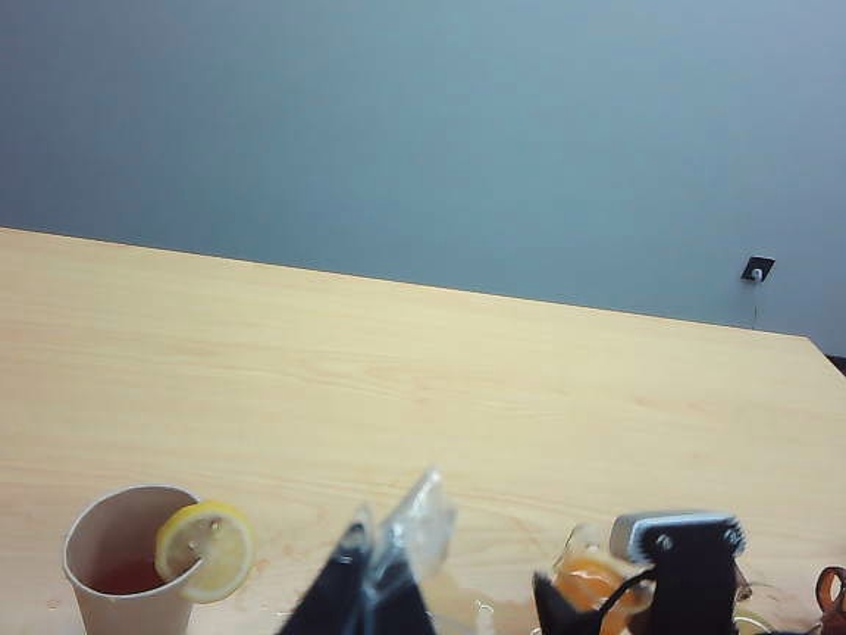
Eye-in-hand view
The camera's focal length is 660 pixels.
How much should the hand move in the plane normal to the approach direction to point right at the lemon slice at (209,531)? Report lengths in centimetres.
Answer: left by 11.7, down by 21.9
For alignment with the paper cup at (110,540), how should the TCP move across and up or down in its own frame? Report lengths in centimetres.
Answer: left by 18.1, down by 24.0
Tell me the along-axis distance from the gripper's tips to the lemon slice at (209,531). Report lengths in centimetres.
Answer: 19.1
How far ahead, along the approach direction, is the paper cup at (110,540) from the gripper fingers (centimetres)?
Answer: 20.2
